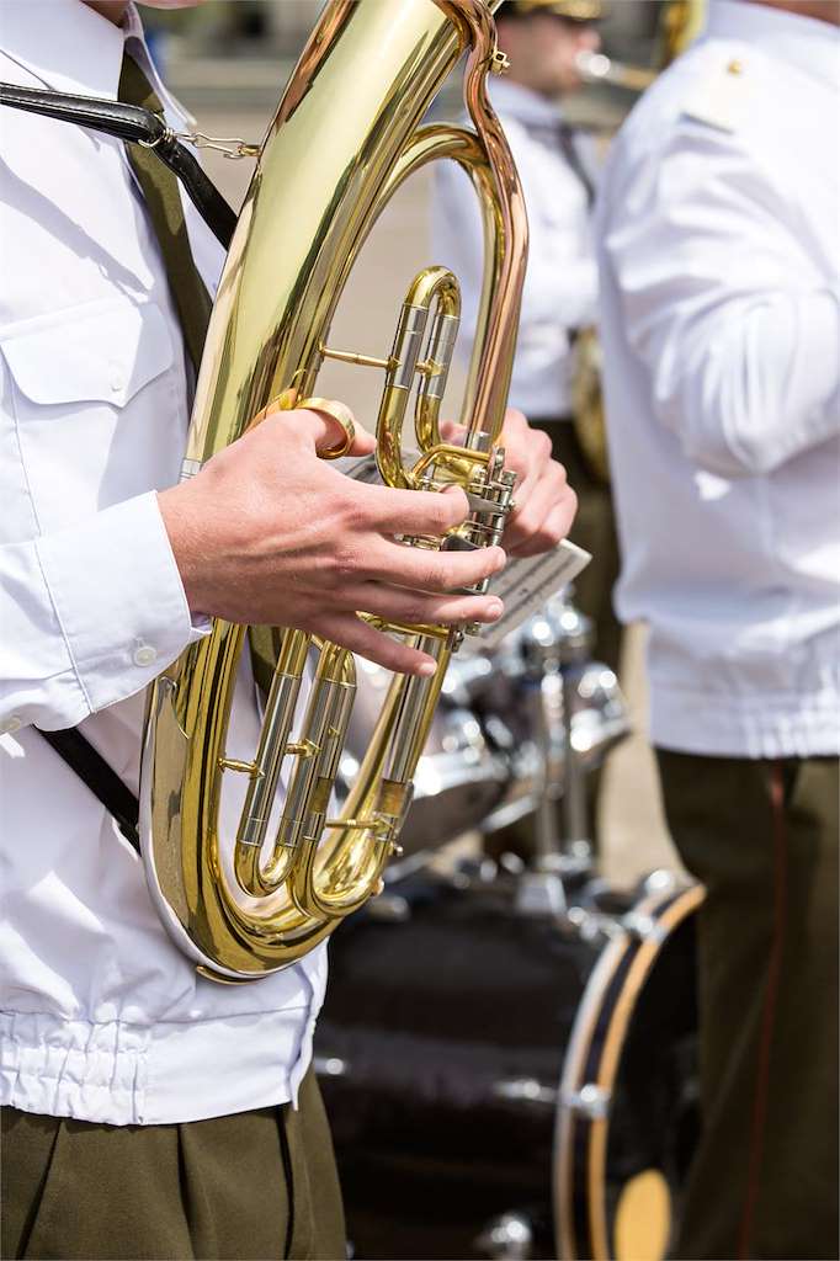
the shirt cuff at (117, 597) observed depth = 1.46 meters
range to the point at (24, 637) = 1.46 meters
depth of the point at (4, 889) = 1.53 meters
